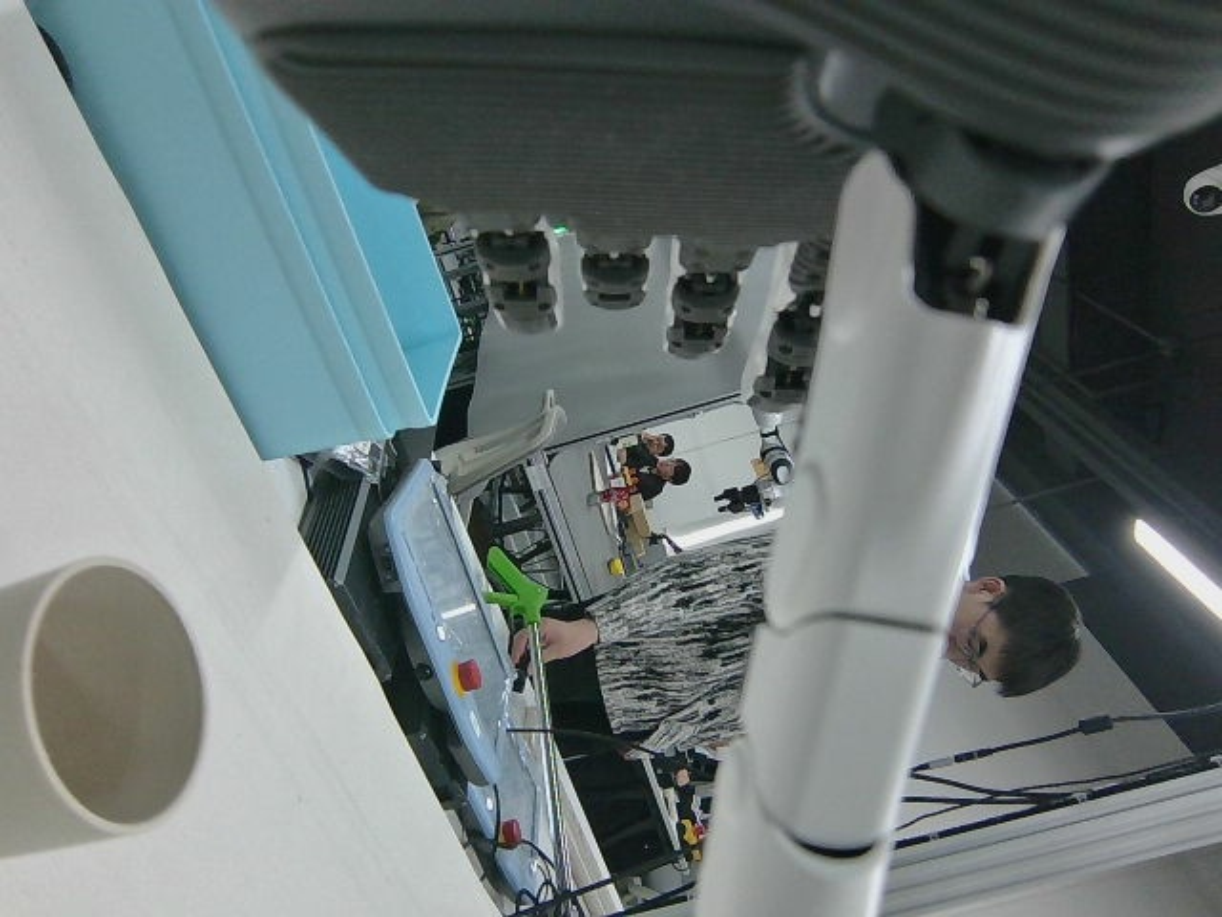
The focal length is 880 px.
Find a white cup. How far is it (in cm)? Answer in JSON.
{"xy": [100, 669], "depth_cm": 28.4}
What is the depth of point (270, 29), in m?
0.076
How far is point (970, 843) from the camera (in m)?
0.799
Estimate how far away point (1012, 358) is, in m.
0.083
